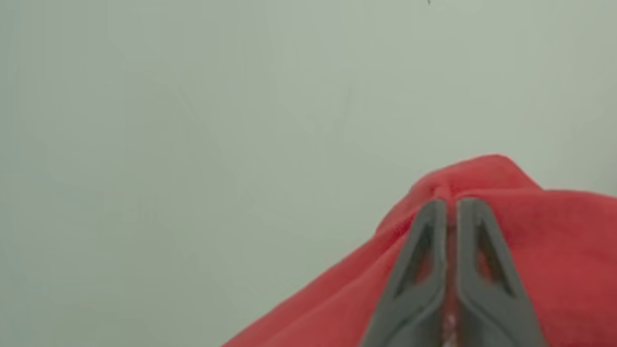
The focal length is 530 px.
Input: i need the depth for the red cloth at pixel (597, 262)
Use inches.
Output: 3.8 in
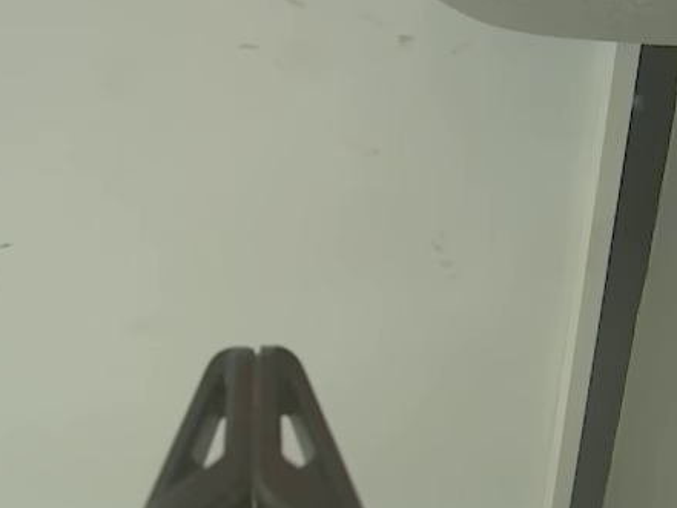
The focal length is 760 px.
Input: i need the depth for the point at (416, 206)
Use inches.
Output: 26.4 in
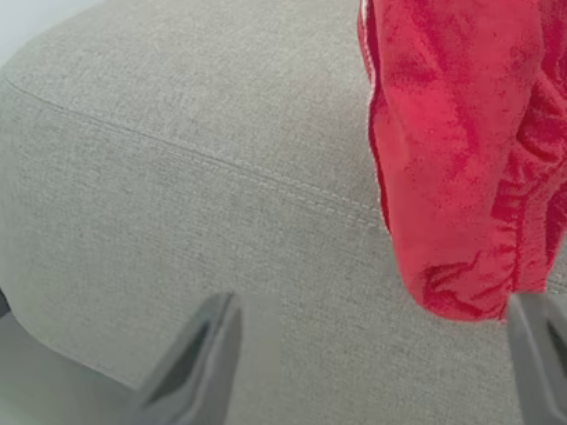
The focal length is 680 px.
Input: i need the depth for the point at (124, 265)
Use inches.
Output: 17.9 in
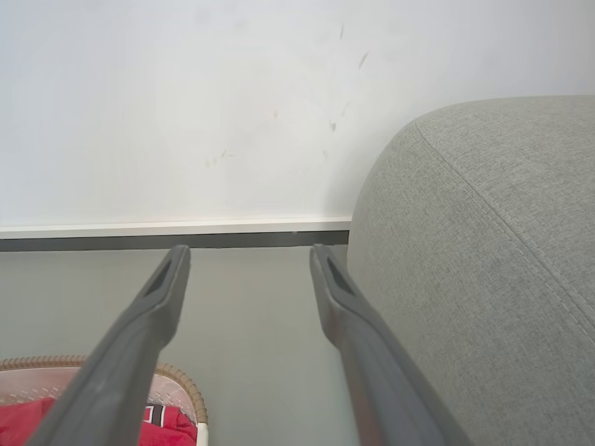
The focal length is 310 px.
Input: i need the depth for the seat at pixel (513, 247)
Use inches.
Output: 7.6 in
